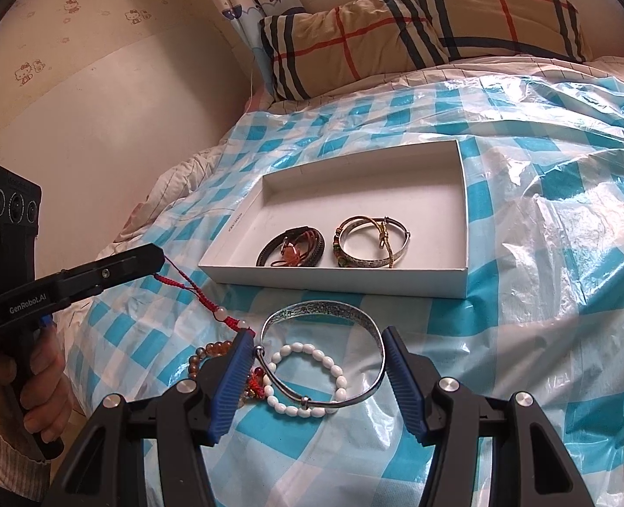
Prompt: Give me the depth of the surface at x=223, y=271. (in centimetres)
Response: 29.0 cm

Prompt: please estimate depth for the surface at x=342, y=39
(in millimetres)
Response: 676 mm

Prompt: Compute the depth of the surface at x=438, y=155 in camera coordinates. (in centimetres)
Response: 27.1 cm

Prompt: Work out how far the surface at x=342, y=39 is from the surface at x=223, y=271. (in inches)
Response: 33.6 in

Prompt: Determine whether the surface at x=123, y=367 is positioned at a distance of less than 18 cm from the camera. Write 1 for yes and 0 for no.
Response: 0

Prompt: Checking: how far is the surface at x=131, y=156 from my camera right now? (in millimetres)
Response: 739 mm

